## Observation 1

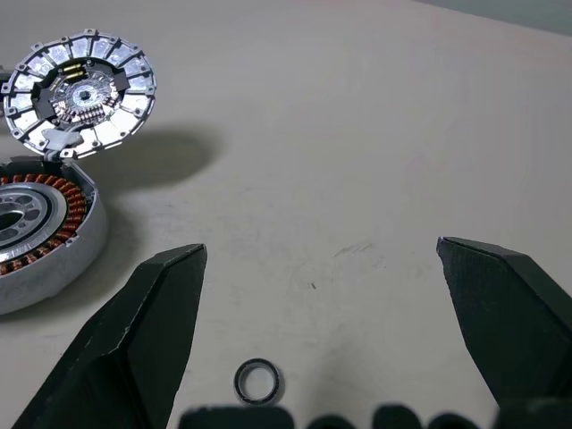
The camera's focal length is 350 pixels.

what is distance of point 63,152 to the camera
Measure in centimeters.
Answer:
around 20.3 cm
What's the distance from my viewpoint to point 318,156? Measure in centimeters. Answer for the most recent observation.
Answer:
around 25.2 cm
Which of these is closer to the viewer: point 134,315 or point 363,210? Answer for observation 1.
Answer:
point 134,315
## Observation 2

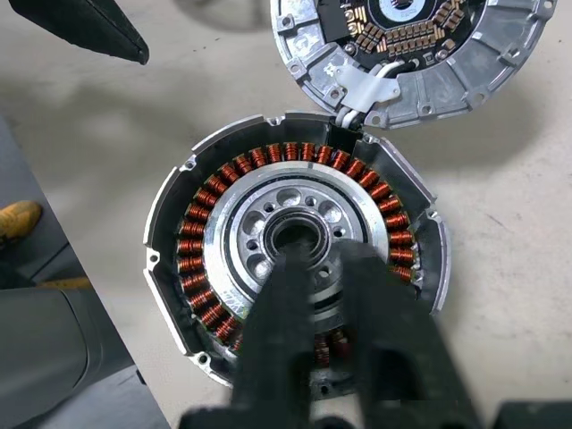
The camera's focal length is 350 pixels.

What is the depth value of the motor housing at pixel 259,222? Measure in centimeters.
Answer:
around 11.5 cm
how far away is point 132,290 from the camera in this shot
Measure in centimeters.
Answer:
around 13.1 cm
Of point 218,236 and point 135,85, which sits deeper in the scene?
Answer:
point 135,85
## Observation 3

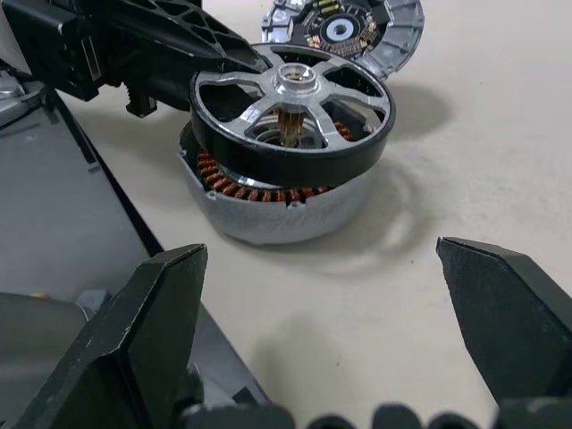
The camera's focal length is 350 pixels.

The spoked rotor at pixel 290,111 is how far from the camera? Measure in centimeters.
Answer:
around 13.3 cm
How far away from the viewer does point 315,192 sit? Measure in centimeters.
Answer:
around 13.8 cm
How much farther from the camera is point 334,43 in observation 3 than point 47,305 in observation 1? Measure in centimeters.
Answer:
3.3 cm
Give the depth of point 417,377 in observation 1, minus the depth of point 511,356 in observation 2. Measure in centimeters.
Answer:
3.1 cm
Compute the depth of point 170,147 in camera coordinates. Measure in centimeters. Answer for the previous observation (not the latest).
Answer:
around 15.3 cm
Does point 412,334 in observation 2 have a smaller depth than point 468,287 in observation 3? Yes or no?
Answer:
yes
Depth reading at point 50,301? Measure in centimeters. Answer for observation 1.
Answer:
around 17.1 cm
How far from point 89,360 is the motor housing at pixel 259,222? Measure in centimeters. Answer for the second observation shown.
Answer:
around 23.8 cm
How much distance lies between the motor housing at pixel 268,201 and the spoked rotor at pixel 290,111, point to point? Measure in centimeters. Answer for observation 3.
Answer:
around 3.6 cm
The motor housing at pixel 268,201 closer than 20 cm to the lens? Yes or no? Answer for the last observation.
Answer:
yes
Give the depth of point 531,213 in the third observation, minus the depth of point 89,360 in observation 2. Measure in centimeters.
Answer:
-11.4 cm
